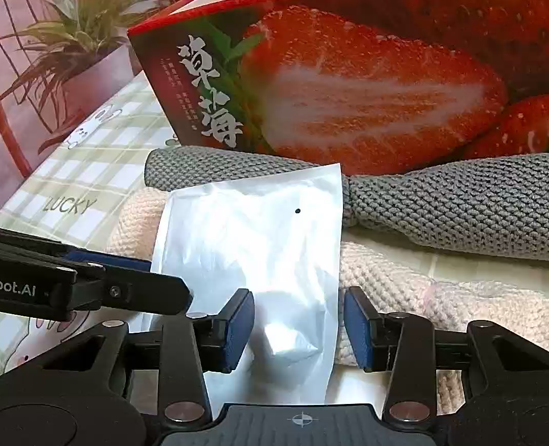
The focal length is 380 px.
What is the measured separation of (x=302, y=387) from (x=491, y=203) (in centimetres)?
11.2

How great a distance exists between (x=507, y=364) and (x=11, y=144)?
2.241ft

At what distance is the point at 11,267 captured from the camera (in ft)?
0.366

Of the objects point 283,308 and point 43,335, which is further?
point 43,335

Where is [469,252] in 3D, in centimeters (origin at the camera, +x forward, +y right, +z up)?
(18.1, 10.1, -1.6)

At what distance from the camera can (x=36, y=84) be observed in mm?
516

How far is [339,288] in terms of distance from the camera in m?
0.148

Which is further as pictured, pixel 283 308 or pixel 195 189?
pixel 195 189

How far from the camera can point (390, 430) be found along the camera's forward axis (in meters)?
0.051

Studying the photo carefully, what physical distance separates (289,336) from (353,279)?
34 millimetres

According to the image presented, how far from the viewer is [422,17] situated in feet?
0.488

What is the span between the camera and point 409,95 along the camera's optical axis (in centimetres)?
18.4

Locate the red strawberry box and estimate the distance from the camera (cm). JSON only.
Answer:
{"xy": [393, 72], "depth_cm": 17.9}

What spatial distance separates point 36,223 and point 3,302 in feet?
0.985

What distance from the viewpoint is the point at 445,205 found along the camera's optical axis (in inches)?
6.48

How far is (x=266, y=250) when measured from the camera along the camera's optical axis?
0.550 feet

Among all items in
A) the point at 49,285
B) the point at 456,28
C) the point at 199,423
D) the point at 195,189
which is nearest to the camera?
the point at 199,423

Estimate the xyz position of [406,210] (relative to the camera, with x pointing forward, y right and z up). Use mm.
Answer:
(177, 63, 6)
